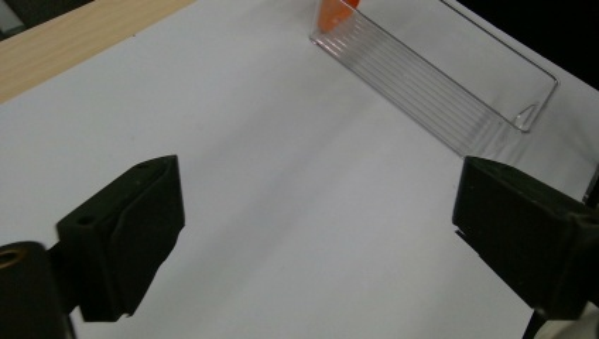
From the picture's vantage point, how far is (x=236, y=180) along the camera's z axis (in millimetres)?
295

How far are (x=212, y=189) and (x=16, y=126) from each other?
19.1 centimetres

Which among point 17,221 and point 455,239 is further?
point 455,239

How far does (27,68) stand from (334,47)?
0.346 meters

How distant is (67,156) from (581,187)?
550 millimetres

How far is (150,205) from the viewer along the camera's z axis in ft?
0.247

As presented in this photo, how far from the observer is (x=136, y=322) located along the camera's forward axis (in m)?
0.235

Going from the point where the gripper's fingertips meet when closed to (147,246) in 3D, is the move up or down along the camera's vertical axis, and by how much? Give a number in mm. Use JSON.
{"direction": "down", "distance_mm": 17}

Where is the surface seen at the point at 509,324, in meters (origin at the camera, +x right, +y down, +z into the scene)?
(0.192, 0.142, 0.279)

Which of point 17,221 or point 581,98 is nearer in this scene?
point 17,221

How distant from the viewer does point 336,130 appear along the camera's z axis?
336mm

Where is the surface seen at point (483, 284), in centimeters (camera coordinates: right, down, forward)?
(17.6, 11.0, 29.1)

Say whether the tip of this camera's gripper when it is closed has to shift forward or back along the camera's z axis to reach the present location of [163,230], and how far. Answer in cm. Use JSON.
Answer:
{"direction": "back", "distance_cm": 3.1}

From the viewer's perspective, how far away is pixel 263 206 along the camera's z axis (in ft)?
0.947

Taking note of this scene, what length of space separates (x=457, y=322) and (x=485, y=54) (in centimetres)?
35.7

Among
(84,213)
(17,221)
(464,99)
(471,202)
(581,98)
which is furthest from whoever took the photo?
(581,98)

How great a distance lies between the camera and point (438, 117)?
0.365 metres

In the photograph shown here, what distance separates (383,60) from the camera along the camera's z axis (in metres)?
0.389

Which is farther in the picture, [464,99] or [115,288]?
[464,99]

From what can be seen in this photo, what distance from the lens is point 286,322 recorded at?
0.251 metres

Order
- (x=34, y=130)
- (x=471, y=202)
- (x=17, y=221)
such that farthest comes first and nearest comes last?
(x=34, y=130) > (x=17, y=221) > (x=471, y=202)

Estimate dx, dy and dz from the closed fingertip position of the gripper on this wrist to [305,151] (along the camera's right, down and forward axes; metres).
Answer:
(-0.003, -0.021, 0.208)

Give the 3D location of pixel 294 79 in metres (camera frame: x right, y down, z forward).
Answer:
(-0.006, -0.104, 0.356)

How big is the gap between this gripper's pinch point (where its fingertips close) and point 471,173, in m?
0.046

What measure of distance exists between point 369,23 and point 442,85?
139mm

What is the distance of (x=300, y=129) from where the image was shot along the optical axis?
33.0cm
